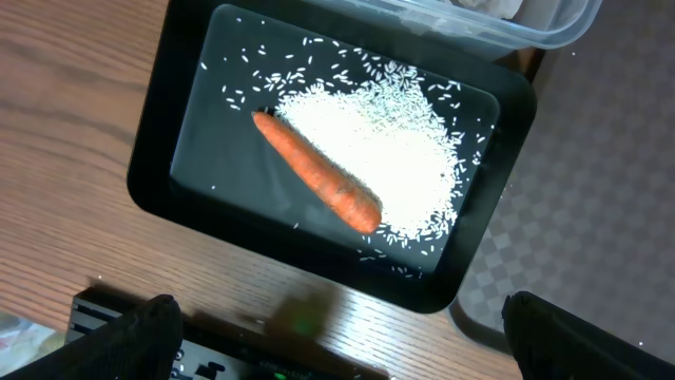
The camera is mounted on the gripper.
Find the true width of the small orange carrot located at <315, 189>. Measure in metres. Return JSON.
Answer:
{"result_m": 0.025}
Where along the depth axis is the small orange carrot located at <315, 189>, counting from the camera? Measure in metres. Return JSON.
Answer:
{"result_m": 0.274}
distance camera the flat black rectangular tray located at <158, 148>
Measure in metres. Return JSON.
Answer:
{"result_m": 0.284}
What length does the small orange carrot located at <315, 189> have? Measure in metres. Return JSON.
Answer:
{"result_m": 0.134}
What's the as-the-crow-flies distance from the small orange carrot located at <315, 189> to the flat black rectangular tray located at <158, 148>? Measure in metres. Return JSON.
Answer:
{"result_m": 0.137}
